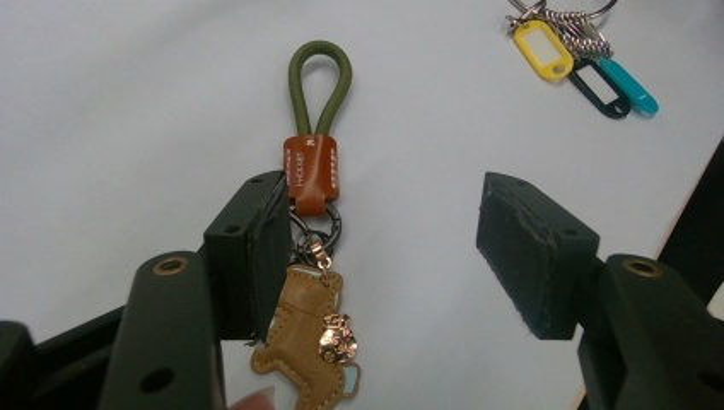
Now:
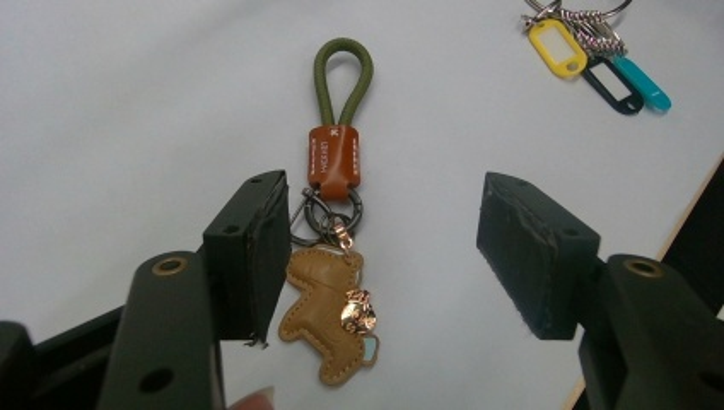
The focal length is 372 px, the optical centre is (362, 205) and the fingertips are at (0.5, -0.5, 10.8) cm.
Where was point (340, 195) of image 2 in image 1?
[317, 210]
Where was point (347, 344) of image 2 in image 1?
[326, 375]
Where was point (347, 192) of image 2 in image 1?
[325, 207]
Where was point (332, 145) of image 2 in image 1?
[308, 156]
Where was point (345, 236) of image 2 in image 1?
[323, 255]
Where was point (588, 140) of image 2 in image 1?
[576, 145]
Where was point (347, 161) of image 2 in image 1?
[325, 173]
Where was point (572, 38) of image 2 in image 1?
[558, 40]
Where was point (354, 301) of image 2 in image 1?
[333, 327]
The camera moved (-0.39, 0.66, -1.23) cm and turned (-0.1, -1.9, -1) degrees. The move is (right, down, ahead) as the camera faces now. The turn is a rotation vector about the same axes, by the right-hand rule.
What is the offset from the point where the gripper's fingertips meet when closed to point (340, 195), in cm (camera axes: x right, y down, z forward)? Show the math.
Same point in image 1: (317, 210)
Lens distortion: small
Without the rotation = (317, 210) rotated by (0.1, 1.9, 1) degrees = (329, 209)
Parallax in y = 209 - 195 = 14 px
Pixels from centre = 209 - 205 = 4 px
Depth = (focal length * move down - pixels from centre * move ahead) / parallax = (372 * 0.66 - 4 * (-1.23)) / 14 = (245.52 - (-4.92)) / 14 = 250.44 / 14 = 17.9 cm
Right of the camera = (x - centre x) * depth / focal length = (340 - 362) * 17.9 / 372 = -1.1 cm
Down from the camera = (y - centre y) * depth / focal length = (195 - 205) * 17.9 / 372 = -0.5 cm
From the fingertips = (right, down, depth) - fingertips = (-1.1, -0.5, 17.9) - (0.5, -0.5, 10.8) = (-1.6, 0.0, 7.1) cm
If I closed now, would that point be between the fingertips? no
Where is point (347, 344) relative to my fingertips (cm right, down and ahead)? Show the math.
Same point in image 1: (326, 375)
Lens distortion: small
Without the rotation = (326, 375) rotated by (0.1, 1.9, 1) degrees = (335, 373)
Parallax in y = 373 - 344 = 29 px
Pixels from centre = 373 - 205 = 168 px
Depth = (focal length * move down - pixels from centre * move ahead) / parallax = (372 * 0.66 - 168 * (-1.23)) / 29 = (245.52 - (-206.64)) / 29 = 452.16 / 29 = 15.6 cm
Right of the camera = (x - centre x) * depth / focal length = (347 - 362) * 15.6 / 372 = -0.6 cm
Down from the camera = (y - centre y) * depth / focal length = (344 - 205) * 15.6 / 372 = 5.8 cm
From the fingertips = (right, down, depth) - fingertips = (-0.6, 5.8, 15.6) - (0.5, -0.5, 10.8) = (-1.1, 6.3, 4.8) cm
If I closed now, would that point be between the fingertips? no
